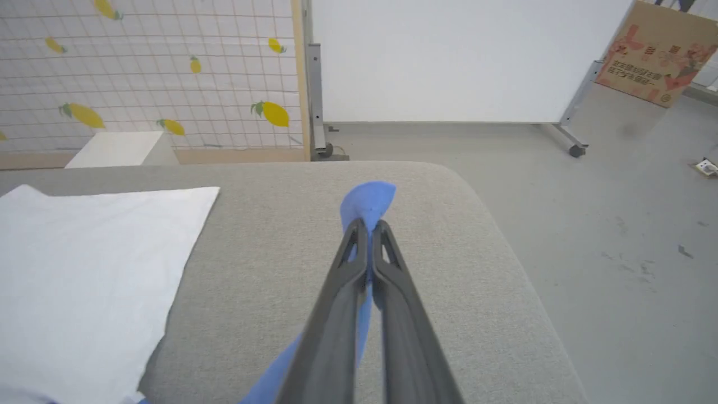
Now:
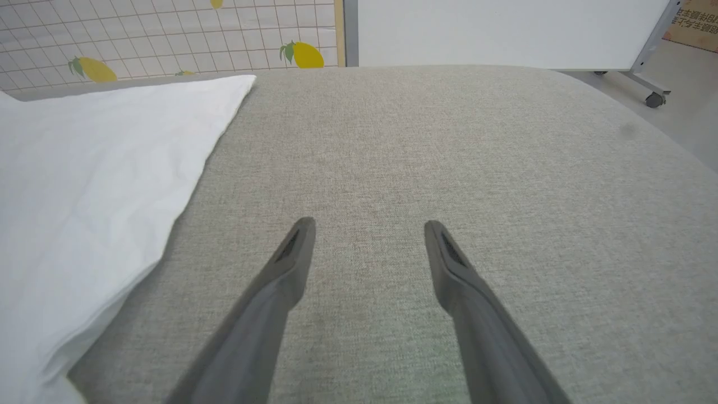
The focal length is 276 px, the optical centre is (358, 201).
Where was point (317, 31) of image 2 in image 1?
[283, 94]
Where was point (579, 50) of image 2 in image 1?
[512, 107]
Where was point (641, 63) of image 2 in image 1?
[568, 118]
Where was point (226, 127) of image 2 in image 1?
[196, 238]
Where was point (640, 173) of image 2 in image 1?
[443, 272]
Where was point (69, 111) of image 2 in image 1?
[89, 214]
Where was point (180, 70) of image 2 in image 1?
[162, 118]
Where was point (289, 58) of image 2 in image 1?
[259, 113]
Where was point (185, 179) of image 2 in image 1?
[171, 282]
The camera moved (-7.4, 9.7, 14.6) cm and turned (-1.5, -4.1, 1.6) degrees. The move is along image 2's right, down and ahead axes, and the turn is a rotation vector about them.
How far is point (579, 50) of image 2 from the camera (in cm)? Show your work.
In image 1: (512, 107)
Lens distortion: too large to triangulate
Estimated depth ≈ 97.9 cm
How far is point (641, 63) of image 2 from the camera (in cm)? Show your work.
In image 1: (568, 118)
Lens distortion: too large to triangulate
Estimated depth ≈ 101.9 cm
